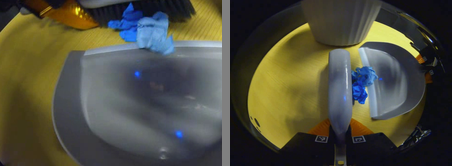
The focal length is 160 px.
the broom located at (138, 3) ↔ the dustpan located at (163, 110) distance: 138 millimetres.
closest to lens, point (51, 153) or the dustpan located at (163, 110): The dustpan located at (163, 110).
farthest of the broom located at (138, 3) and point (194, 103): The broom located at (138, 3).
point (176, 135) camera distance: 120 millimetres.
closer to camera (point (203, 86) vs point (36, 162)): Point (203, 86).
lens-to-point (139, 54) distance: 158 millimetres.
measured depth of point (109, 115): 151 millimetres.
